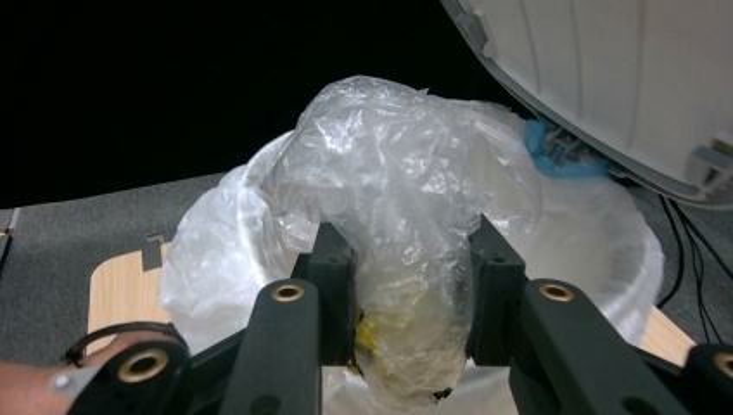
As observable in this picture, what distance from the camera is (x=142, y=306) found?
0.41 m

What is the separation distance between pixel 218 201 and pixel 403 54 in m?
1.03

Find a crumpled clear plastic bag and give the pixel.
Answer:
(407, 215)

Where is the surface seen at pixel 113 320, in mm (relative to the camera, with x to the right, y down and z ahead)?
(-270, 122, 399)

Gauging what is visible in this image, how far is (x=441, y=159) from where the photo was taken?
0.311 ft

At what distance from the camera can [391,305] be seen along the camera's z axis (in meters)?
0.09

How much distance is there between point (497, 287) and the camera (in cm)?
7.8

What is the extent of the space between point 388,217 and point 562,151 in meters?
0.19

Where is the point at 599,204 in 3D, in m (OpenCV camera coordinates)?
(0.131, -0.001, 0.211)

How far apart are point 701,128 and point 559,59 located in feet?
0.25

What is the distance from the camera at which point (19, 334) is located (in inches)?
40.33

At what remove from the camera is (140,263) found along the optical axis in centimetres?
45.3

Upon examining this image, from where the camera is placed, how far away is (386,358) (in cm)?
8.8

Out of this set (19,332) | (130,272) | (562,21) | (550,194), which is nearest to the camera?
(562,21)

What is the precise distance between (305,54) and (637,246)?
997 millimetres

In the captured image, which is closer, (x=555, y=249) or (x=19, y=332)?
(x=555, y=249)

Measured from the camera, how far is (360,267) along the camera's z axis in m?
0.09

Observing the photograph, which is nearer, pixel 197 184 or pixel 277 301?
pixel 277 301
